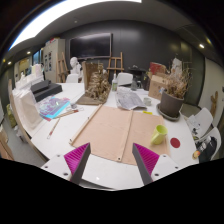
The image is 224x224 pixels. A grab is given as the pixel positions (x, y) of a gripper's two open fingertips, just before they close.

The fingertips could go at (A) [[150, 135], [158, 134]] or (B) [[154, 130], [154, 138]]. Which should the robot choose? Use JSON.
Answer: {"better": "A", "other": "too_narrow"}

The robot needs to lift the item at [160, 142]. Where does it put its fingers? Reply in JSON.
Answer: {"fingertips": [[152, 132], [166, 135]]}

